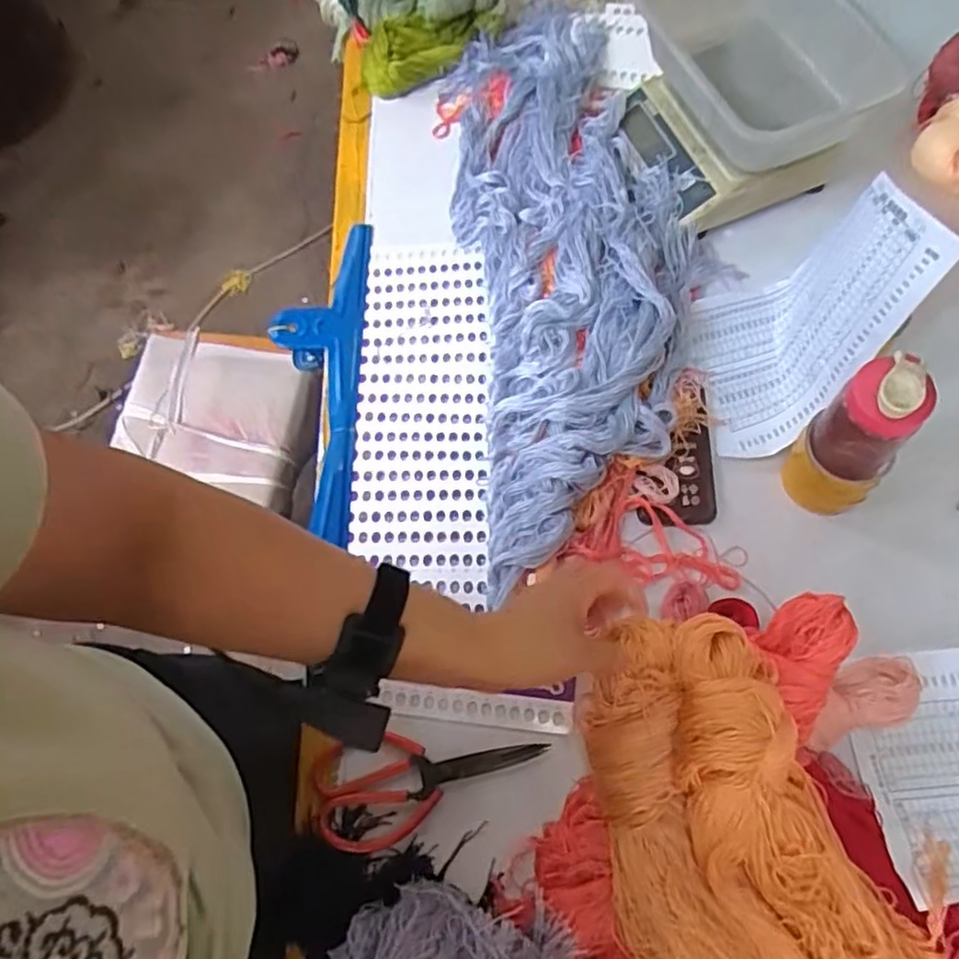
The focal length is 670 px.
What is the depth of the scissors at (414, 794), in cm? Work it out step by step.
Opposite edges: (306, 809), (550, 747)
True size across the view ≈ 22.3 cm
Apparent size = √((550 - 306)² + (809 - 747)²) = 252 px
Distance from the camera = focal length · true size / apparent size = 670 · 22.3 / 252 = 59.3 cm
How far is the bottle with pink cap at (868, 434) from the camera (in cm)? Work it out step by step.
Opposite edges: (923, 363), (798, 506)
True size across the view ≈ 16.7 cm
Apparent size = √((923 - 798)² + (506 - 363)²) = 190 px
Distance from the camera = focal length · true size / apparent size = 670 · 16.7 / 190 = 58.9 cm
